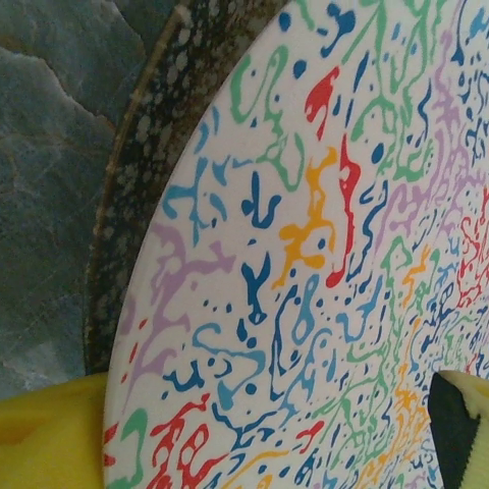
Image up/down needed from the tool axis for the squiggle-patterned plate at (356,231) = up
remaining stroke from the gripper tips to the squiggle-patterned plate (centimetres) = 3.6
left or right from the fingertips to the squiggle-patterned plate = right
